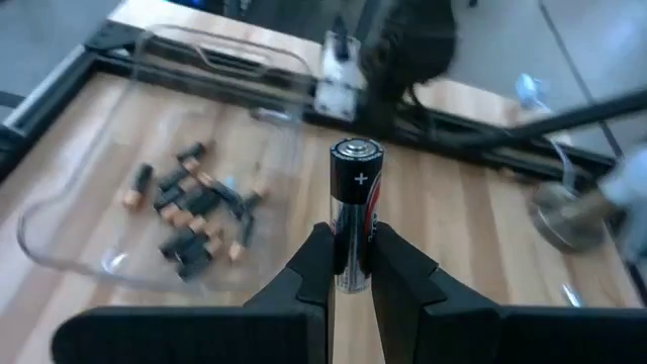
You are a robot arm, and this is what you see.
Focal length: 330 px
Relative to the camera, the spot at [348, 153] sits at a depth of 8.3 centimetres.
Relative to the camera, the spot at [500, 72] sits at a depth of 224.4 centimetres.
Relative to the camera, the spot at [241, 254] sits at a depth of 32.9 centimetres.
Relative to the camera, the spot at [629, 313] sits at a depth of 3.6 centimetres.
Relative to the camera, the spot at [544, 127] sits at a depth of 41.6 centimetres.
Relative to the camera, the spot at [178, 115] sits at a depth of 40.4 centimetres.
